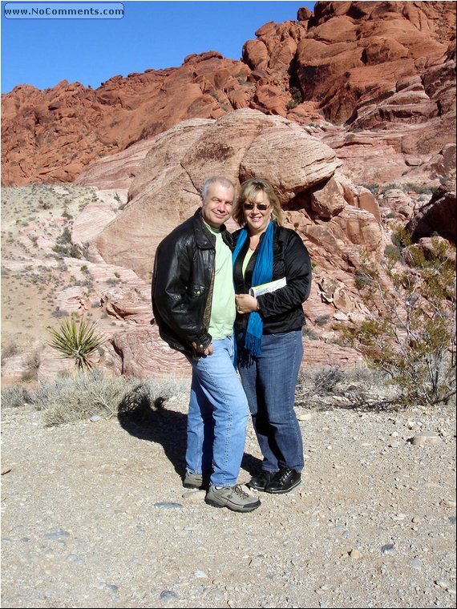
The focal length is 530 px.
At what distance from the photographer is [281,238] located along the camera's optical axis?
3.56m

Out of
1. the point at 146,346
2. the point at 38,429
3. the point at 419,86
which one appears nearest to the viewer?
the point at 38,429

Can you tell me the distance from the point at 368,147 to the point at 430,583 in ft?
118

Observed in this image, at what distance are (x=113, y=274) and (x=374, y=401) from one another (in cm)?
1164

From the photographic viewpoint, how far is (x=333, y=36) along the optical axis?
5338cm

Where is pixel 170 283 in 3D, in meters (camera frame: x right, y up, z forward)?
(-0.35, 0.13, 3.21)

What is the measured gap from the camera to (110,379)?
6.68 metres

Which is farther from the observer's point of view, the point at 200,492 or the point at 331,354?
the point at 331,354

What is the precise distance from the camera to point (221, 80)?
179ft

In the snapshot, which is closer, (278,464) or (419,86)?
(278,464)

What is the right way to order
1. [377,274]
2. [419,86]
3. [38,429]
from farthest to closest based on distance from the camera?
1. [419,86]
2. [377,274]
3. [38,429]

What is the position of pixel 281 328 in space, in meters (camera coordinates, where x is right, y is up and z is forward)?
(0.36, -0.17, 3.57)

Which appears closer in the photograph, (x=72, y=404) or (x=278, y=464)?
(x=278, y=464)

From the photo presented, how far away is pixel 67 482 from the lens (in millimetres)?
3926

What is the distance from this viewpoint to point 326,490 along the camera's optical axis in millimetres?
3732

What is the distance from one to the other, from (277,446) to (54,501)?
1.60 meters

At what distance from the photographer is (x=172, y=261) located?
3.21 m

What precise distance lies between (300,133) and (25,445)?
40.8ft

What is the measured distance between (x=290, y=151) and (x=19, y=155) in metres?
48.7

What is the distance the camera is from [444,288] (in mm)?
5629

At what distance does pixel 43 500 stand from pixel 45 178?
52129mm

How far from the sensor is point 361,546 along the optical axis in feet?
9.65

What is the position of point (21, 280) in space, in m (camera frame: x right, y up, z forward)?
(-6.55, 0.75, 16.67)
